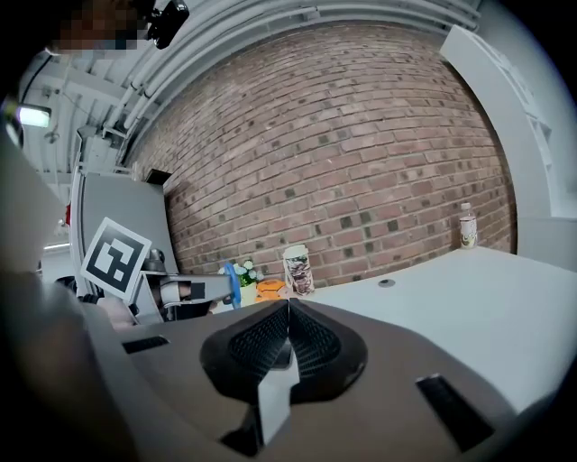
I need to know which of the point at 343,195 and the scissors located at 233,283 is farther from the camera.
The point at 343,195.
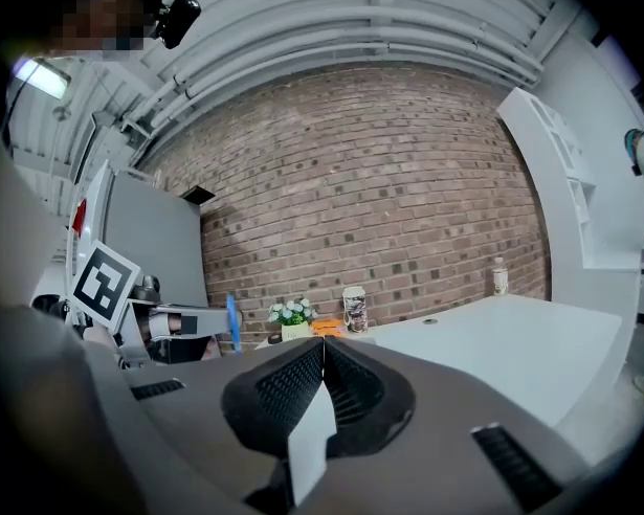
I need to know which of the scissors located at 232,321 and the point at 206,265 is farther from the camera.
The point at 206,265.
